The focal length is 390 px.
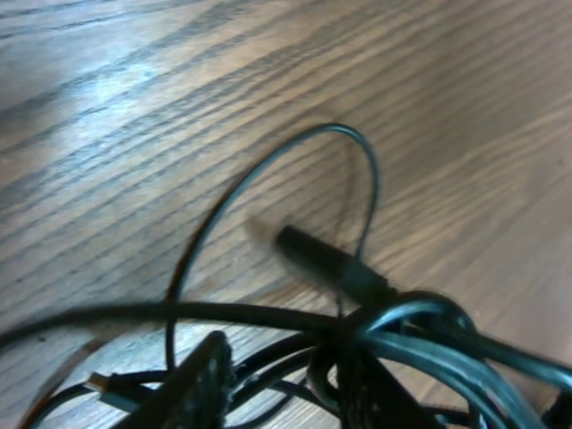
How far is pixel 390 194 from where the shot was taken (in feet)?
0.76

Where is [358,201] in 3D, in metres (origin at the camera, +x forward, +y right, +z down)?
(0.219, 0.041, -0.007)

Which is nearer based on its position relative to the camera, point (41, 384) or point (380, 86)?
point (41, 384)

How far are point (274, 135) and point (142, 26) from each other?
0.07 meters

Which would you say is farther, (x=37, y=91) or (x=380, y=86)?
(x=380, y=86)

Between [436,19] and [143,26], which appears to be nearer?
[143,26]

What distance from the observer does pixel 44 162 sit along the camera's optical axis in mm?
134

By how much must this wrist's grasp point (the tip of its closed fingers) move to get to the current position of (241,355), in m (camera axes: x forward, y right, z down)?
(0.102, -0.022, 0.038)

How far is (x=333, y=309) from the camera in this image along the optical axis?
0.740ft

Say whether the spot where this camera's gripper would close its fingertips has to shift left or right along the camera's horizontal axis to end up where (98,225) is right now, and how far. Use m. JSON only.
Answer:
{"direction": "left", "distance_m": 0.071}

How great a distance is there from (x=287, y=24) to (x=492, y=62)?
165 millimetres

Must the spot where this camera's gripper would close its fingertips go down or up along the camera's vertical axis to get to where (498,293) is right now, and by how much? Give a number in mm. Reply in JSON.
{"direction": "down", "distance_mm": 35}

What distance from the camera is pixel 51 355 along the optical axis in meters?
0.15

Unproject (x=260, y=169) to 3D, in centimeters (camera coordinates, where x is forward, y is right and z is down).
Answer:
(18.0, -1.2, -2.1)

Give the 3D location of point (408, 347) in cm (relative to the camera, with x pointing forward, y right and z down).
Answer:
(8.7, 2.7, 3.0)

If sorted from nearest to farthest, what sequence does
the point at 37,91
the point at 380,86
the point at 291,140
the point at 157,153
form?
the point at 37,91
the point at 157,153
the point at 291,140
the point at 380,86

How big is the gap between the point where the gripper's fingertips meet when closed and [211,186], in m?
0.09

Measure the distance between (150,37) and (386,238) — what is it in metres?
0.17

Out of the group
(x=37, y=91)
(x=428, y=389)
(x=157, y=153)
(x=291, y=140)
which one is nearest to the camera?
(x=37, y=91)

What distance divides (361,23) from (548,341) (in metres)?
0.41

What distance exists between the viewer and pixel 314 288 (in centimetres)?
21.4

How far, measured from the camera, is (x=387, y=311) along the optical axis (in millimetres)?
87

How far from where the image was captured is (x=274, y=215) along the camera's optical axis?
0.19 meters

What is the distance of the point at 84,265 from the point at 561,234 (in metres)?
0.42

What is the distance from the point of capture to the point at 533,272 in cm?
36.0

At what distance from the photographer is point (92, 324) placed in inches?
6.04

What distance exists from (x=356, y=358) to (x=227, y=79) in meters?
0.13
